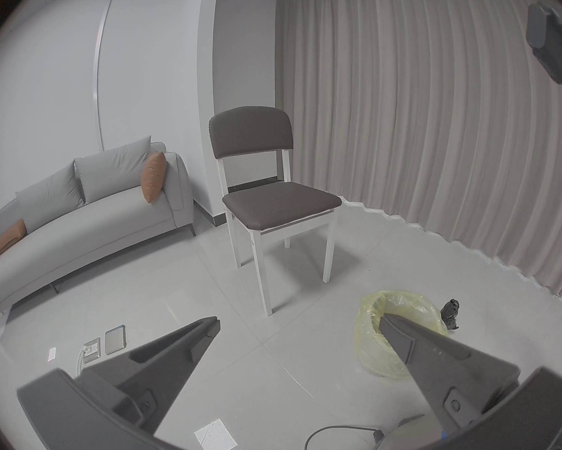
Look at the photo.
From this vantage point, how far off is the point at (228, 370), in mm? It's roughly 485 mm from the lens.
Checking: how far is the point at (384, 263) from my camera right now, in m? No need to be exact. It's 0.94 m away.
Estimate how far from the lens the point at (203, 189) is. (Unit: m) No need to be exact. I'd estimate 1.39 m.
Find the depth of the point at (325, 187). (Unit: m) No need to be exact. Its depth is about 1.98 m.
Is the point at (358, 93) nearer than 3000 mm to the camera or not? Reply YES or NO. YES.
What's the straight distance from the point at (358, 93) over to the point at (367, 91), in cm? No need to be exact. It's about 8 cm.
